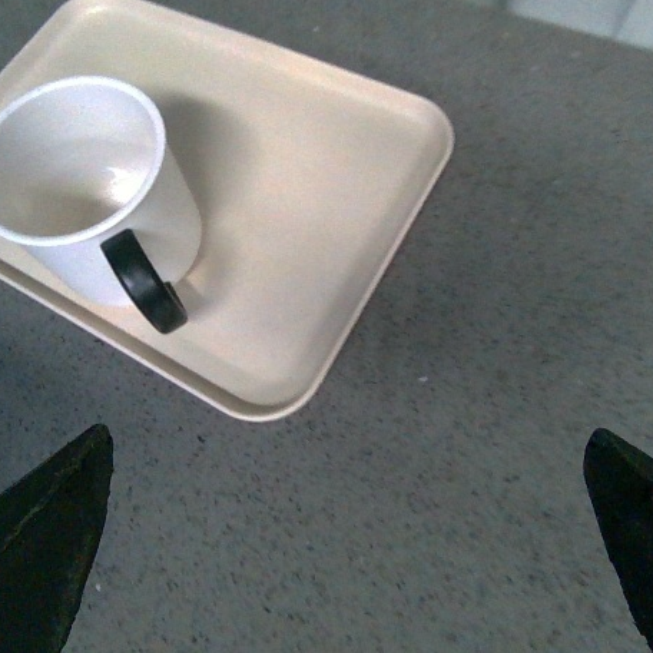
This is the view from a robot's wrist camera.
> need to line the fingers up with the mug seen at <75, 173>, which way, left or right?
left
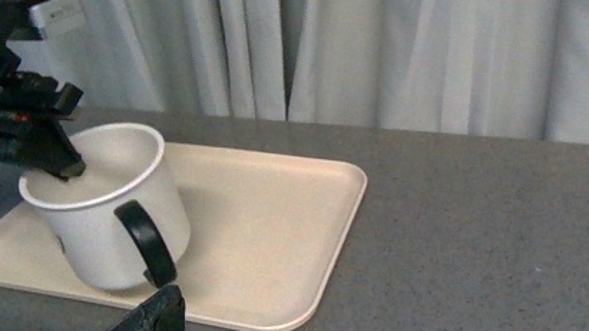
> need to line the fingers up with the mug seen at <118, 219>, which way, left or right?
left
